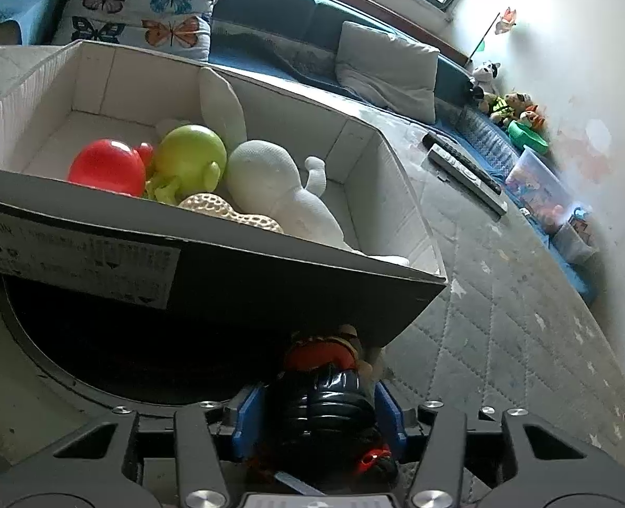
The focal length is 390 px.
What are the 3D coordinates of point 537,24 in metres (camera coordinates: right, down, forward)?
(1.428, -1.540, 1.890)

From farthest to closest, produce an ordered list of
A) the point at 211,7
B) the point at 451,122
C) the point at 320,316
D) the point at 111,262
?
the point at 451,122
the point at 211,7
the point at 320,316
the point at 111,262

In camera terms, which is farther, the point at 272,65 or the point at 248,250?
the point at 272,65

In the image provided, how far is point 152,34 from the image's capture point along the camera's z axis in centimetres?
116.9

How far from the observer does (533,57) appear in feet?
6.39

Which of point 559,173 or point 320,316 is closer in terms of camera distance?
point 320,316

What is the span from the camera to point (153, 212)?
0.15 m

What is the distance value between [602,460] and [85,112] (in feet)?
1.26

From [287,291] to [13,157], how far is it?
20.0 cm

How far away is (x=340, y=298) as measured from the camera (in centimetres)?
19.8

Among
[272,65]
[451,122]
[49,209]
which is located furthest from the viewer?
[451,122]

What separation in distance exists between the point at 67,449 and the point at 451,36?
3.21 meters

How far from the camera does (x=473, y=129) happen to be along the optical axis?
2148mm

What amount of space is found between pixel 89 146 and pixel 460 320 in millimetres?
313

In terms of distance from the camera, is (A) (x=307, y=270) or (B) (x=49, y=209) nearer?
(B) (x=49, y=209)

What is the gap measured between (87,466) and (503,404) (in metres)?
0.30

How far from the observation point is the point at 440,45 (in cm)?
233.1

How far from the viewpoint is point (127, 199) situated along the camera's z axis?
0.15m

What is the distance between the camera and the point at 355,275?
0.609ft

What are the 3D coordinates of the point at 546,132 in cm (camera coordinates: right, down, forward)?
(136.5, -75.2, 191.6)

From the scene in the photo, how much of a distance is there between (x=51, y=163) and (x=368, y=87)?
70.83 inches

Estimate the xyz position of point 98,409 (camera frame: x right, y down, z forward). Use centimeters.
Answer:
(-10.0, 6.9, 15.0)

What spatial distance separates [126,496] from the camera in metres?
0.05
